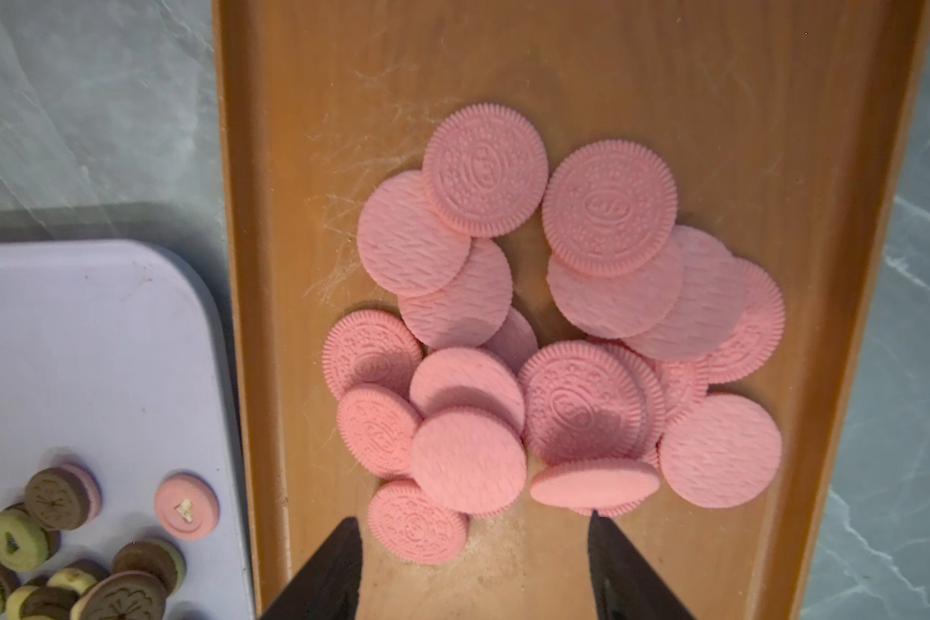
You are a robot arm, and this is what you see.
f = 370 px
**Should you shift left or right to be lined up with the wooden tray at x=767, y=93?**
right

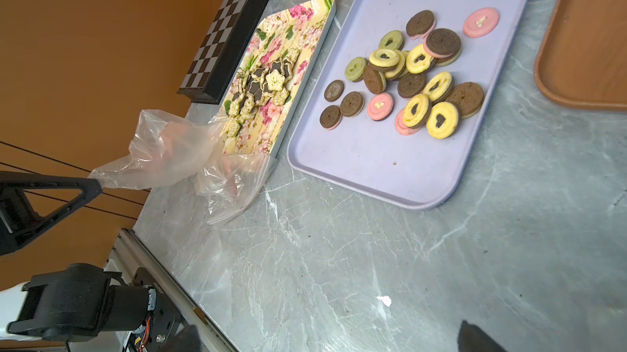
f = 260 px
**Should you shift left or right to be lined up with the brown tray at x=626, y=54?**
right

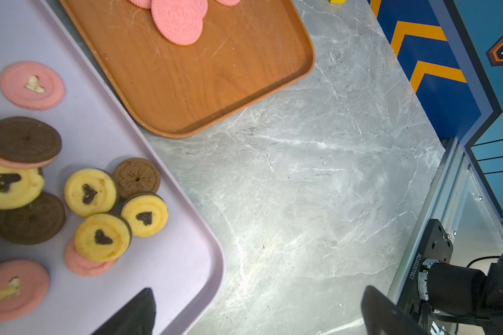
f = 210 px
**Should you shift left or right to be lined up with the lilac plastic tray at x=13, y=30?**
left

